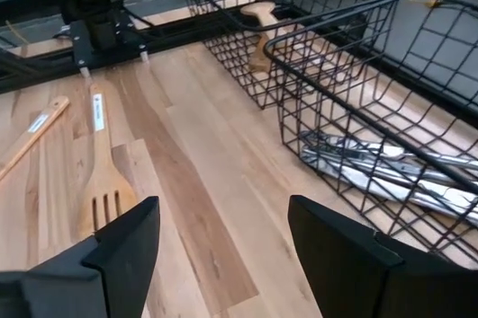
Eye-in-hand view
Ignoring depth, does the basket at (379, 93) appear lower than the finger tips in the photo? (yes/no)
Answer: No.
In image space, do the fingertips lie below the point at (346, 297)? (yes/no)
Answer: No.
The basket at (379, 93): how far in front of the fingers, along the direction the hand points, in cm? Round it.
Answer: Approximately 31 centimeters.
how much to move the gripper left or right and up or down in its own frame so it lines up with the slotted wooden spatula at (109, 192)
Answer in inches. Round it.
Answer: Move the gripper 4 inches to the left and 4 inches down.
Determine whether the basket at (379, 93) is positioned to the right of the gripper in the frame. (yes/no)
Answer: yes
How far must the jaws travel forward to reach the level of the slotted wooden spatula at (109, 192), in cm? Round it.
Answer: It's 18 centimeters.
